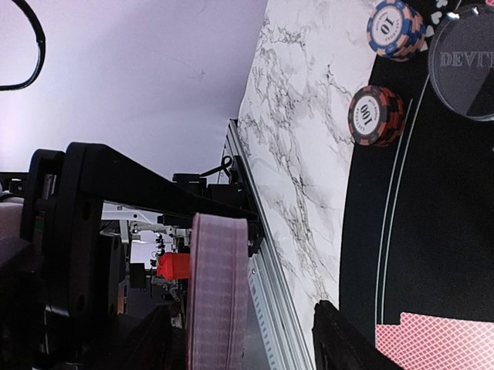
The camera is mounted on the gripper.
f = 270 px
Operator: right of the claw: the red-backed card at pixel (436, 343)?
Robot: yep
